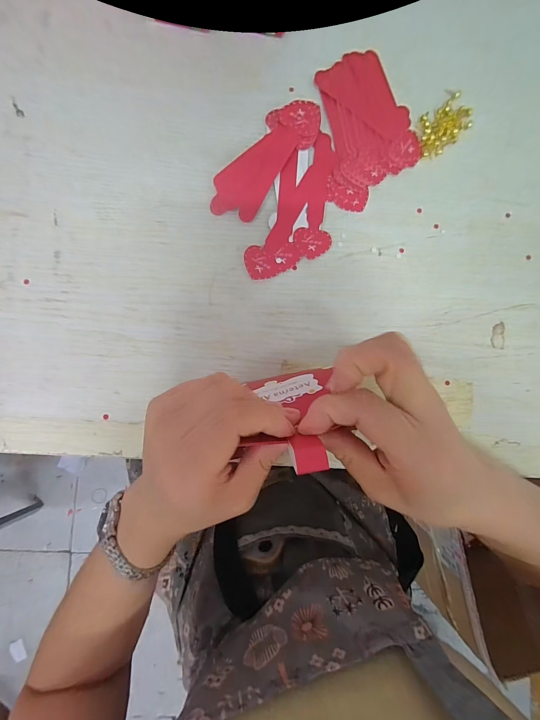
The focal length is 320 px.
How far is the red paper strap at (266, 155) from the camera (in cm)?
29.6
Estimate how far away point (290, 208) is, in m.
0.294
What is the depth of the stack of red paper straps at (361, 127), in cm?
30.6
